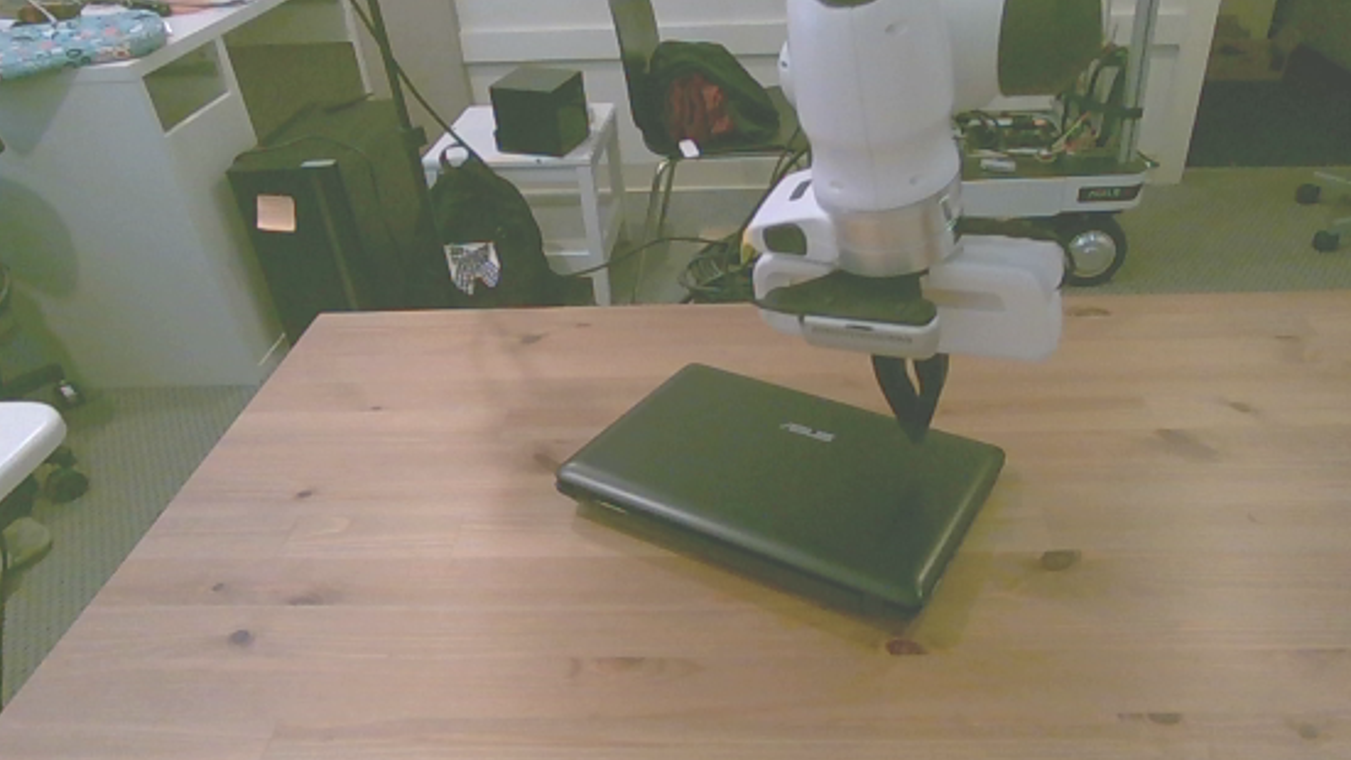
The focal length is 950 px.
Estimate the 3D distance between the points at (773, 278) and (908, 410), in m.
0.14
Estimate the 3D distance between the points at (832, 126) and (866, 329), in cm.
16.2
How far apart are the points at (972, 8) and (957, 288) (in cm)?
15.8
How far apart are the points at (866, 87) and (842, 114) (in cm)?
2.0
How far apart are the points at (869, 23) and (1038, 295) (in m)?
0.19
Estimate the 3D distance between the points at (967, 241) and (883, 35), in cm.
14.6
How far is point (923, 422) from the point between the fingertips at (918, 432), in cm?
2.6
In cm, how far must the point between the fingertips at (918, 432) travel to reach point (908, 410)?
3.2
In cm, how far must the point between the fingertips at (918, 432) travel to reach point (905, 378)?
5.8
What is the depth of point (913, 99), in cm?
48.9
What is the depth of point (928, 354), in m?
0.63
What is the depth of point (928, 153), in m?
0.52
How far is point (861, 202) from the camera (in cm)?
52.8
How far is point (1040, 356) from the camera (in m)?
0.58
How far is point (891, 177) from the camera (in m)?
0.52
